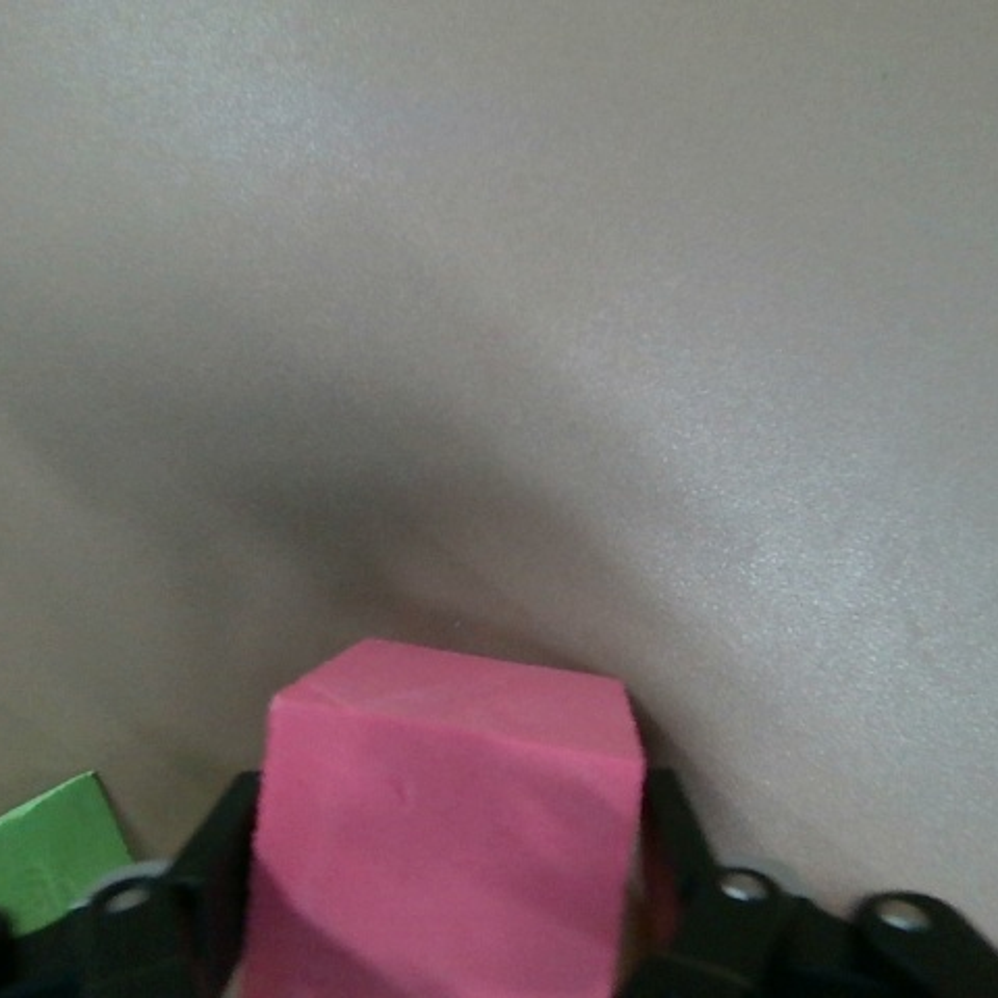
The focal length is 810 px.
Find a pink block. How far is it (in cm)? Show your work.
Pixel: (450, 805)
Opposite edges: (258, 813), (630, 850)
Span in pixels = sqrt((630 - 258)**2 + (850 - 813)**2) = 374 px
True span ~ 5.5 cm
Depth = focal length * true span / span in pixels = 810 * 5.5 / 374 = 11.9 cm
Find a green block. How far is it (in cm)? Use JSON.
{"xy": [30, 863], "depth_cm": 16.2}
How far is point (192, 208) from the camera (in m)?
0.184
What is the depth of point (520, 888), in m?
0.115
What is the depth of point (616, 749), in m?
0.121
